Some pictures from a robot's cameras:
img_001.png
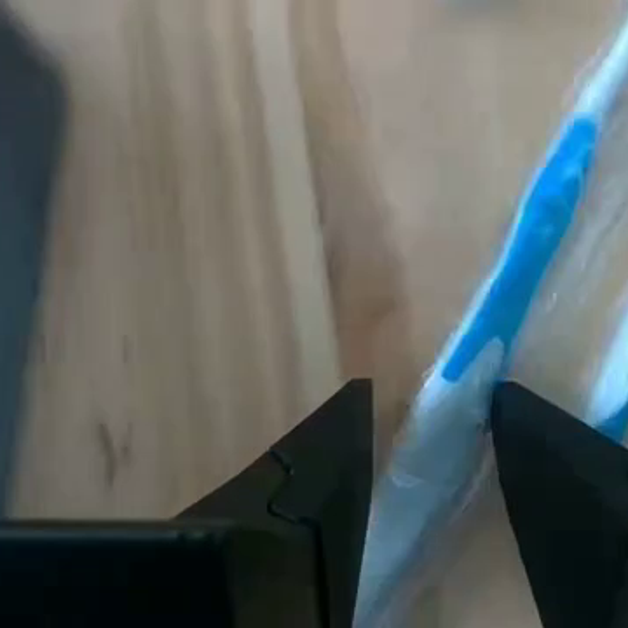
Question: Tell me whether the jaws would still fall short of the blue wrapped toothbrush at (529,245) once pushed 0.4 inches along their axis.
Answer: Yes

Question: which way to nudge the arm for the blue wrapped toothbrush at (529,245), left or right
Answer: Right

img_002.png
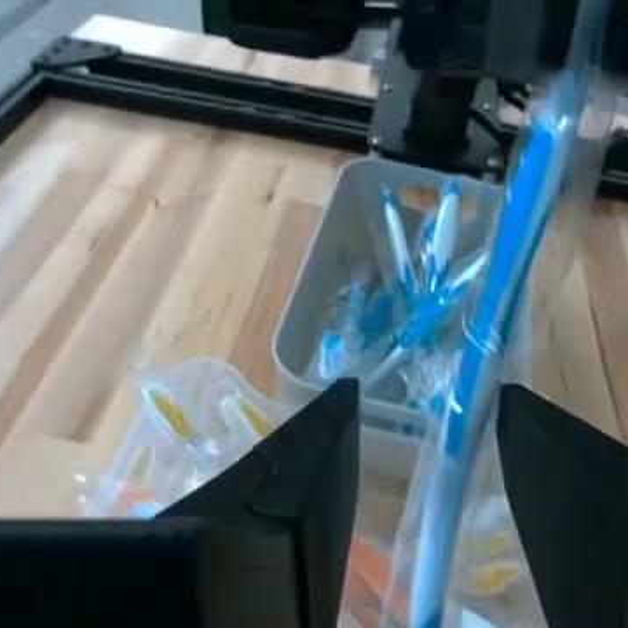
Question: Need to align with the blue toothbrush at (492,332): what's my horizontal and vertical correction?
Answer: Right by 0.4 inches; up by 0.7 inches

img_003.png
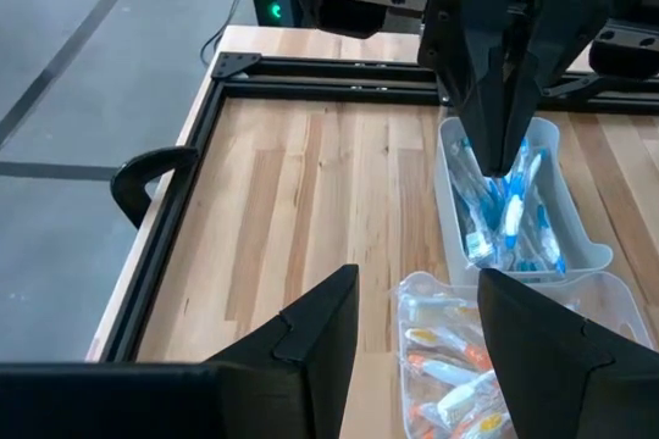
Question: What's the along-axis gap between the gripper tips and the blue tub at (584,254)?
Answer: 10.1 inches

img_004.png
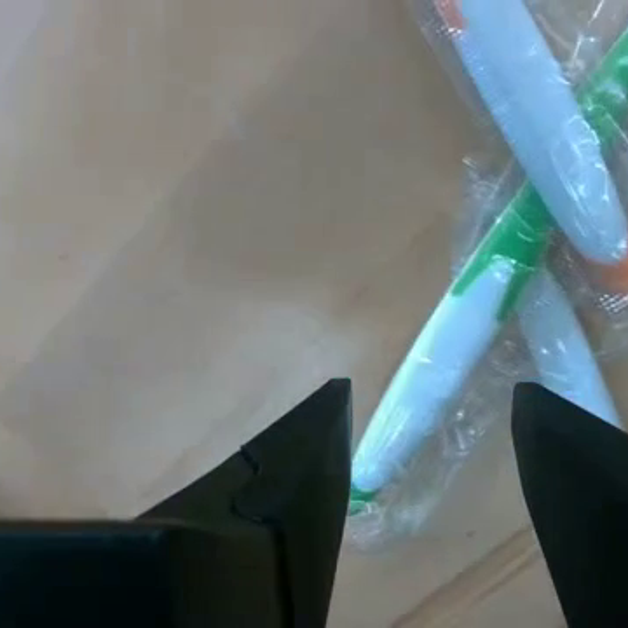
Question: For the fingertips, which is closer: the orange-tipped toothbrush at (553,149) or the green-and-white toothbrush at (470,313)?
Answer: The green-and-white toothbrush

